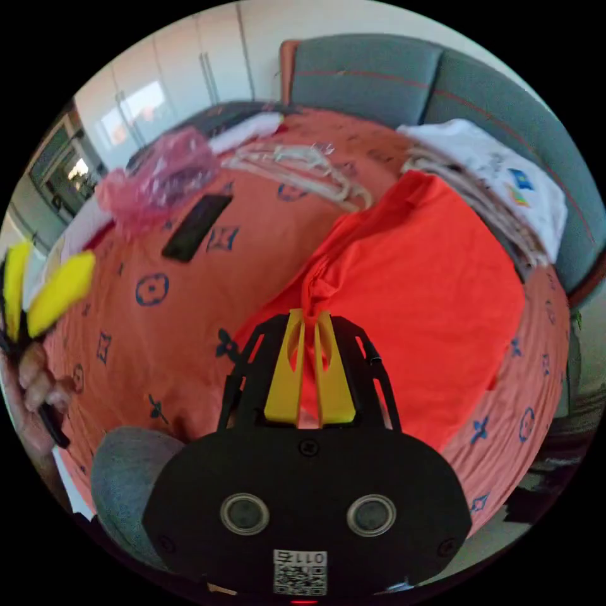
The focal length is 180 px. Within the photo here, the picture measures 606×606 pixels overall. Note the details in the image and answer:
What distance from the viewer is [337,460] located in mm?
40

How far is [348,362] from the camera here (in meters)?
0.08

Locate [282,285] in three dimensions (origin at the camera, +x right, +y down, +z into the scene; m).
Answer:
(-0.019, -0.026, 0.188)

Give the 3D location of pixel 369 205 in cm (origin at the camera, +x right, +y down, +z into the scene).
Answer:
(10.1, -15.1, 22.2)

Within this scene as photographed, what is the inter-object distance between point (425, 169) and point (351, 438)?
450 millimetres

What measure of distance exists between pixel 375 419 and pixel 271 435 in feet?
0.12

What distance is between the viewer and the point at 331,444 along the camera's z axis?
0.04 metres

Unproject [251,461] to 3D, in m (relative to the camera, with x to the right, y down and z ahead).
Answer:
(-0.014, 0.044, 0.039)

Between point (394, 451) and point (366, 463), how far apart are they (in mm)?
10

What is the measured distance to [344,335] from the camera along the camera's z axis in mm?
94

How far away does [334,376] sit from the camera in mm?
73

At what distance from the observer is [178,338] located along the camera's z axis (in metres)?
0.18

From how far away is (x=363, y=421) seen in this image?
5.5 cm

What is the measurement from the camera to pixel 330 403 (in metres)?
0.06

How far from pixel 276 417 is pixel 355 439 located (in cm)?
2.9

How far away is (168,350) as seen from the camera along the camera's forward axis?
6.92 inches
